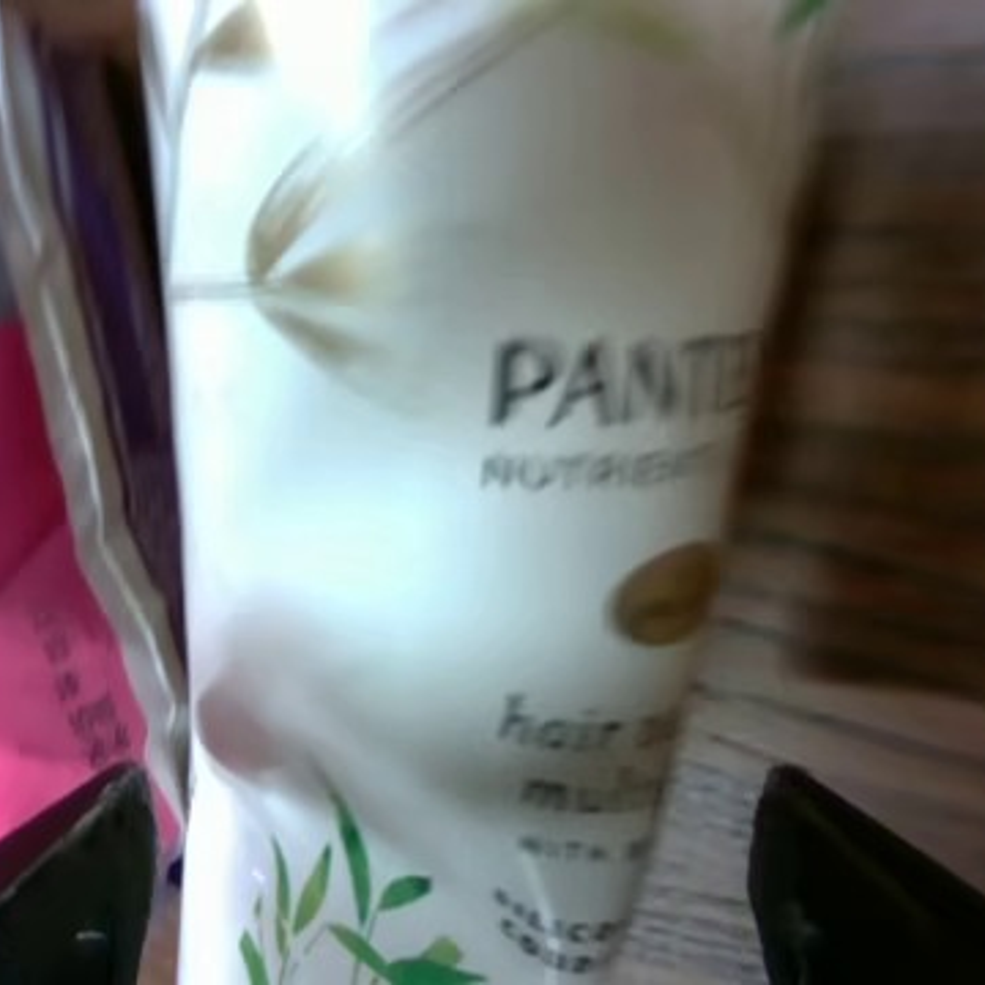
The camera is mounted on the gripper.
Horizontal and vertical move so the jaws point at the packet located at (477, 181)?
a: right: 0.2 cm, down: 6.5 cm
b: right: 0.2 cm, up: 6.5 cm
b
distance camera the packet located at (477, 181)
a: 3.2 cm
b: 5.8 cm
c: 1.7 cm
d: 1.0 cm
b
